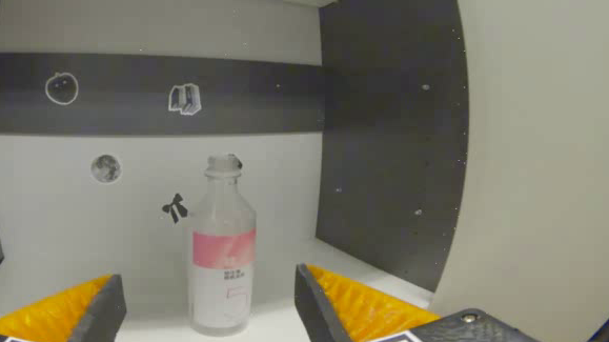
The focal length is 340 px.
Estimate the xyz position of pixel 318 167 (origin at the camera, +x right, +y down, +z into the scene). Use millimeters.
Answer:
(23, -5, 568)

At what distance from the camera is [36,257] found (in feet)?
1.168

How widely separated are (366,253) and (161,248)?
303 mm

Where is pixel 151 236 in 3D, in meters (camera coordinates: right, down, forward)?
(-0.210, 0.114, 0.442)

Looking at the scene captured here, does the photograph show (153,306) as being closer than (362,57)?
Yes

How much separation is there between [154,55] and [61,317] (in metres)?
0.391

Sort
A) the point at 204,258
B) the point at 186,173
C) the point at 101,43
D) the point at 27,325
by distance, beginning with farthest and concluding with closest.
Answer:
the point at 186,173, the point at 101,43, the point at 204,258, the point at 27,325

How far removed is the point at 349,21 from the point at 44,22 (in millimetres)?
441

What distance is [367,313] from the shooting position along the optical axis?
0.401 feet

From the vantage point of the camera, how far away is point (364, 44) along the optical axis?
45.2 centimetres

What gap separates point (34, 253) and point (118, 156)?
21.4 cm

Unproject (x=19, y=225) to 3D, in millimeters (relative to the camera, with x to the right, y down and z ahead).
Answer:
(-370, 110, 335)

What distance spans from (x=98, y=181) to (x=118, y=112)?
111 mm

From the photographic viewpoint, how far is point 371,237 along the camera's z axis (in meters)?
0.489

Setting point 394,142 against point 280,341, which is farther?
point 394,142

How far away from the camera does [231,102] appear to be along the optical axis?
1.497ft

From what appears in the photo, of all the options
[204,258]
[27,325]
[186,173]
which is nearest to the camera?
[27,325]

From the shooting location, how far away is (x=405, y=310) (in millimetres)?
119

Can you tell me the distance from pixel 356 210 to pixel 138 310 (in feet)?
1.111

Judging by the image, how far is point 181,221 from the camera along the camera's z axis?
461mm

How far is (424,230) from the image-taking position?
1.334ft

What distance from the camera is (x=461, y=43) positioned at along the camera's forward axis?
325mm

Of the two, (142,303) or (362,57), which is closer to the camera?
(142,303)
